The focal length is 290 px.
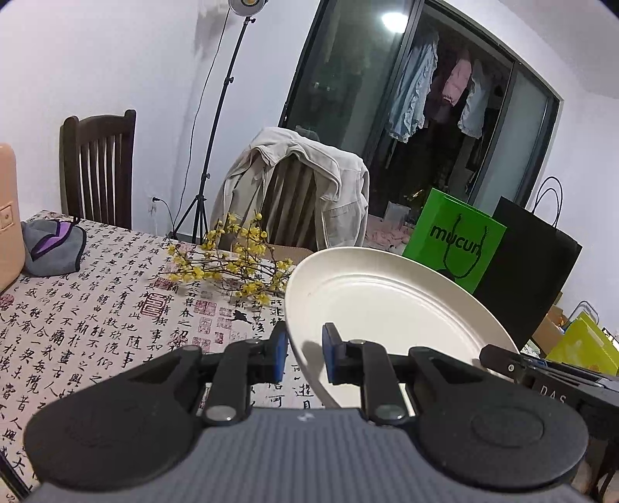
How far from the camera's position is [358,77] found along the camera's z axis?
1.706 metres

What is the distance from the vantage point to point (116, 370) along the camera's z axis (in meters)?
0.291

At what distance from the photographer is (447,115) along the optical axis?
257.3cm

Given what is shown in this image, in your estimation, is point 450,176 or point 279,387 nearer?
point 279,387

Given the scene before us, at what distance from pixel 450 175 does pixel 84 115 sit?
165.11 inches

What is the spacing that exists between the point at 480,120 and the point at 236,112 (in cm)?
257.0

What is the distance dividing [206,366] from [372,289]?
0.539ft

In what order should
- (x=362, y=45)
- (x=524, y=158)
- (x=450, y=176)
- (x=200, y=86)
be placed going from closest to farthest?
(x=200, y=86) → (x=362, y=45) → (x=524, y=158) → (x=450, y=176)

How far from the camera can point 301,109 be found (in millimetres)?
1757

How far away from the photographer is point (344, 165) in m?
1.165

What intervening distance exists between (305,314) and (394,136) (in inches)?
103.56

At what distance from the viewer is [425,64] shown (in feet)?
6.662

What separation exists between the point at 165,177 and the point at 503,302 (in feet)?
5.612

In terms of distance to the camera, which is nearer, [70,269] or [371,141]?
[70,269]

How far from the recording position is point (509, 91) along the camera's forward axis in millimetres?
1719

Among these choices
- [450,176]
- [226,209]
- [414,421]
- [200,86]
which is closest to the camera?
[414,421]

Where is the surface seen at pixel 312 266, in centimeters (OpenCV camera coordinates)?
(0.4, 0.5, 20.2)

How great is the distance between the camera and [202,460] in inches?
1.67

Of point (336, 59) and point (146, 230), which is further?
point (336, 59)

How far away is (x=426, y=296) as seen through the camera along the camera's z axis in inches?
9.57

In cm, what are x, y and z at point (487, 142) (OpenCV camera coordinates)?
(192.9, -123.5, 246.2)

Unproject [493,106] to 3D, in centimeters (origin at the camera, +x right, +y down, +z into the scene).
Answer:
(197.1, -159.4, 226.9)

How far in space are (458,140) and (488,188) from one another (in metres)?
1.425
